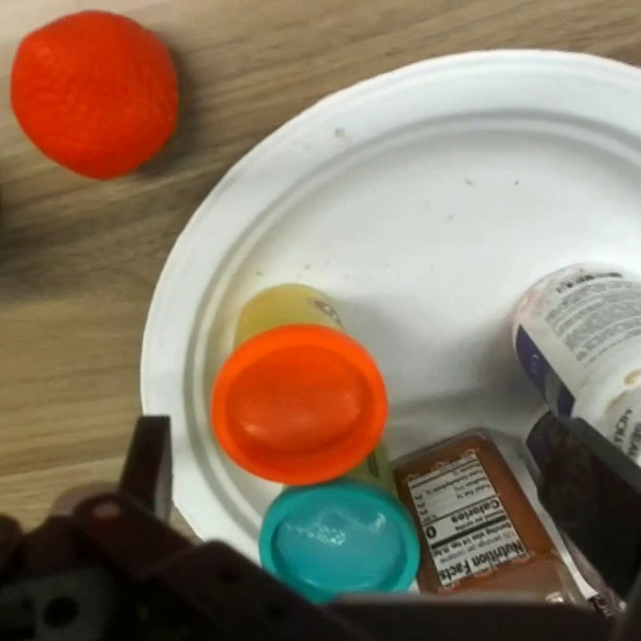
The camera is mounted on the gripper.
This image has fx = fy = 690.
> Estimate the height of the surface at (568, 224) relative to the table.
0.000 m
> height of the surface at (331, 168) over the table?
0.017 m
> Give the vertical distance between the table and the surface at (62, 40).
0.042 m
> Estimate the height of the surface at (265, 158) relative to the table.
0.020 m
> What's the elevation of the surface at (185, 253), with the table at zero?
0.017 m
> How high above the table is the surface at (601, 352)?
0.053 m
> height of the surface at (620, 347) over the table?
0.056 m
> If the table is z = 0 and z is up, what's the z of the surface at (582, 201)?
0.000 m
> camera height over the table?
0.226 m
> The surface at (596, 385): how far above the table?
0.061 m
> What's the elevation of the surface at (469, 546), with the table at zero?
0.060 m
